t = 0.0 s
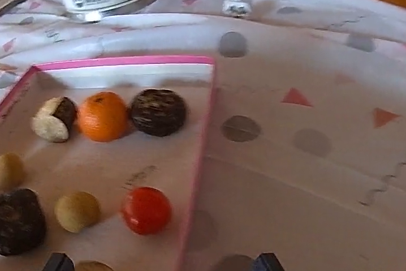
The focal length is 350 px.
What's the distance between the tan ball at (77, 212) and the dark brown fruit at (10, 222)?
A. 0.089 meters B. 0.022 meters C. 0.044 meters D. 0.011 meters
C
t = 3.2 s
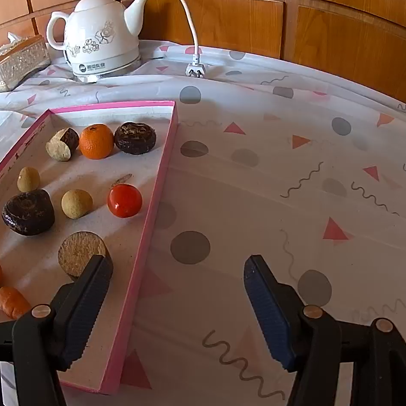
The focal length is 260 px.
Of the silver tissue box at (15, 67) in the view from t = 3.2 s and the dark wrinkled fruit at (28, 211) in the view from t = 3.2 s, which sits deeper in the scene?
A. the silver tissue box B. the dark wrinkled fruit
A
